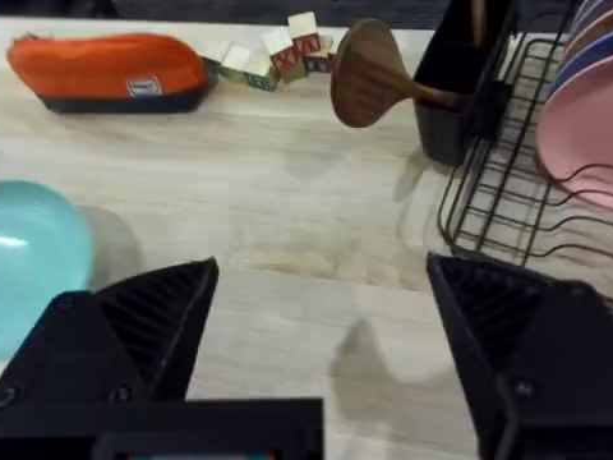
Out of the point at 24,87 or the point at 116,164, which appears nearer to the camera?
the point at 116,164

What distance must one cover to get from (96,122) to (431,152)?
41.8 cm

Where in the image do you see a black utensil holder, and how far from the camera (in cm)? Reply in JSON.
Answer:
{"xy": [464, 77], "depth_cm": 43.4}

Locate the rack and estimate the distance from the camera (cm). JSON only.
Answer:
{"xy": [566, 243], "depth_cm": 44.0}

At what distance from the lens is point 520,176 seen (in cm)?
47.0

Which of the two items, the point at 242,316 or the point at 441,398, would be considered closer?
the point at 441,398

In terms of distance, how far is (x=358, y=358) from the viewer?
0.443 m

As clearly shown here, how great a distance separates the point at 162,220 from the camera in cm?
53.1

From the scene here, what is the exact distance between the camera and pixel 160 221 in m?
0.531

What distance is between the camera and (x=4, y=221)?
45.5 cm

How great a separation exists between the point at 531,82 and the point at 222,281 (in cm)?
40.0

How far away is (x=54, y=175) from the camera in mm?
580

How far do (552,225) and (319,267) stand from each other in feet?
0.756

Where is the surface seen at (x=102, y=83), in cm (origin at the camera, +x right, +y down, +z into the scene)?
(-23.7, -17.0, 54.5)

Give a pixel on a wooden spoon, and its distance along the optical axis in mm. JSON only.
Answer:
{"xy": [368, 72], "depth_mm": 320}

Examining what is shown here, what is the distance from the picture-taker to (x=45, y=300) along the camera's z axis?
425mm

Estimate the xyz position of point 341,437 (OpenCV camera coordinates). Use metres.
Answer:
(0.032, 0.187, 0.423)

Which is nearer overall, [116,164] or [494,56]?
[494,56]

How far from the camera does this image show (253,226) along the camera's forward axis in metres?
0.507

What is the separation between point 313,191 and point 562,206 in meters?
0.250
